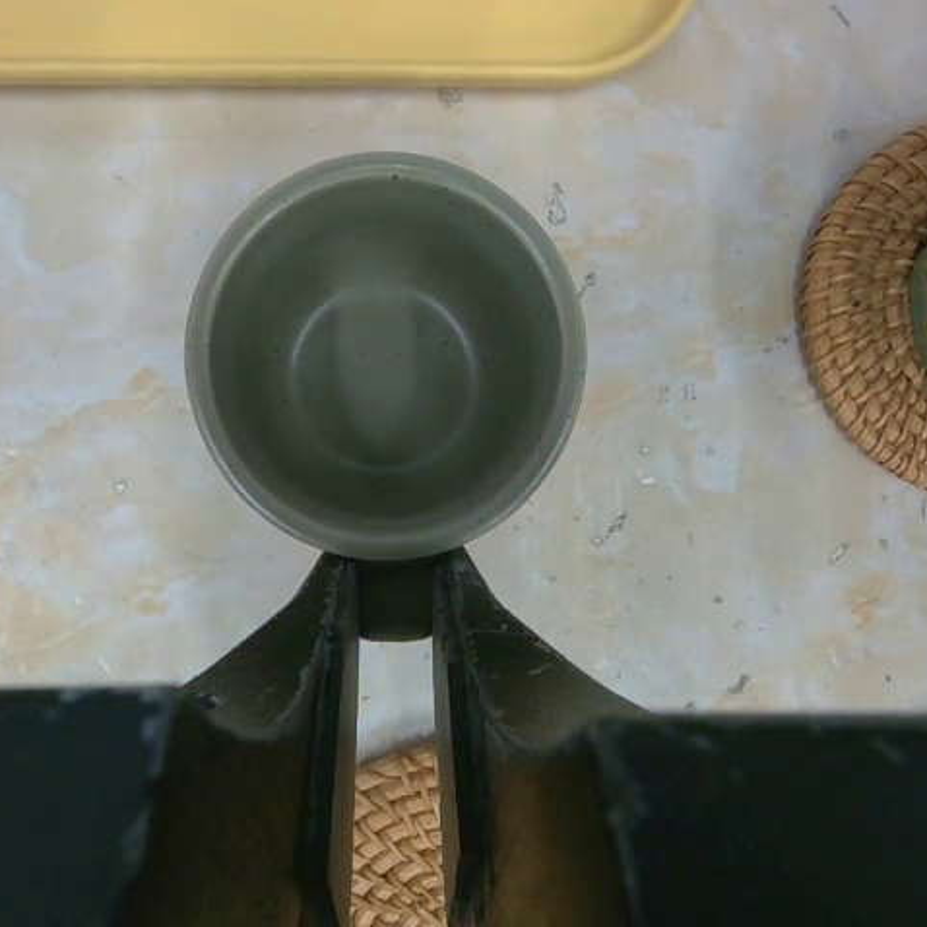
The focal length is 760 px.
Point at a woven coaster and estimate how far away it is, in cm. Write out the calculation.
Pixel: (900, 317)
Edge pixels: (902, 136), (902, 478)
Size in the image = 478 - 136 = 342 px
Actual size: about 8.7 cm
Depth = focal length * actual size / size in the image = 760 * 8.7 / 342 = 19.3 cm
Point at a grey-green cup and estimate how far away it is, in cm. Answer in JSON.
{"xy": [386, 353], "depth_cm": 15.0}
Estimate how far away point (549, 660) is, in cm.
8.9
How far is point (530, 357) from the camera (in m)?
0.135
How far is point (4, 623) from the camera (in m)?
0.178
